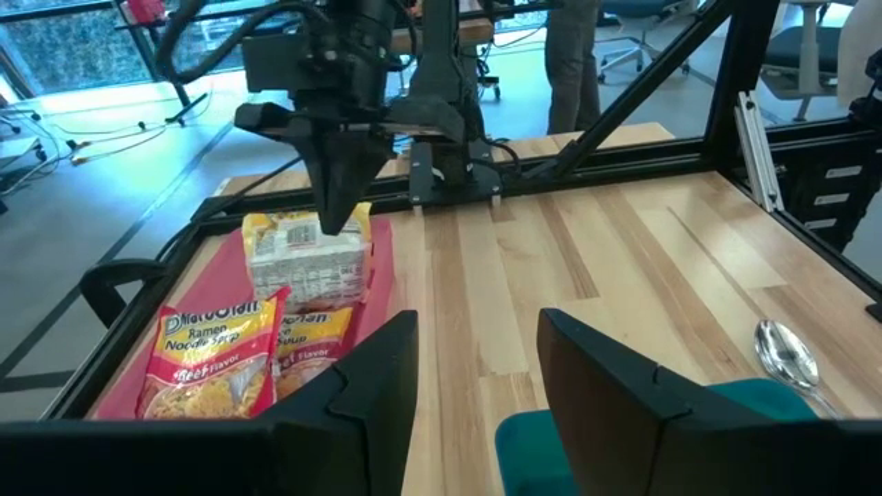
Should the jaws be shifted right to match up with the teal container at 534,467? Yes.
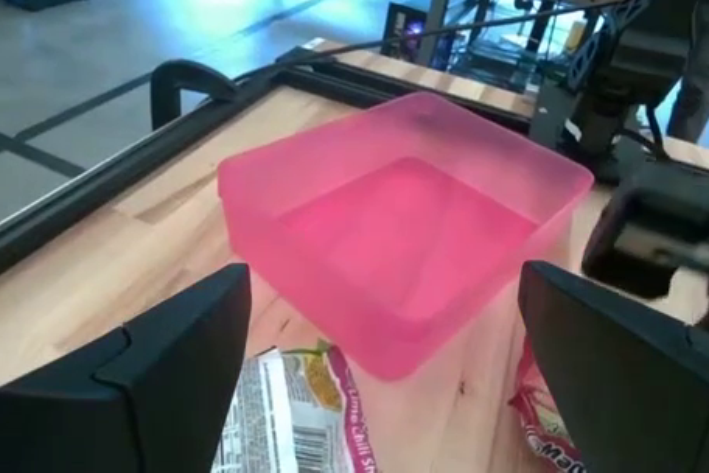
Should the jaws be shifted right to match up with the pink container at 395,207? Yes.
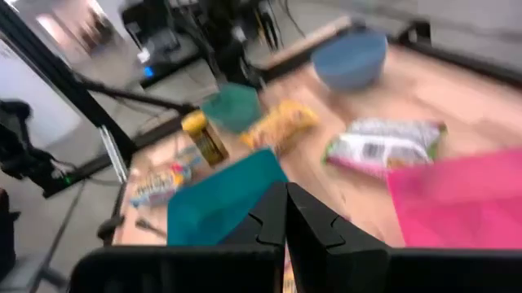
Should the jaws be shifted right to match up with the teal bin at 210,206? No.
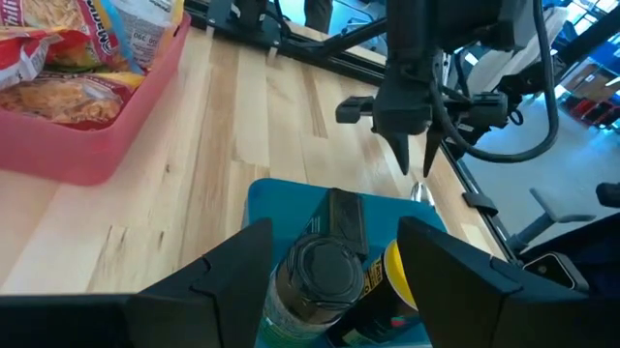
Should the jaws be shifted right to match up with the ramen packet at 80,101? No.
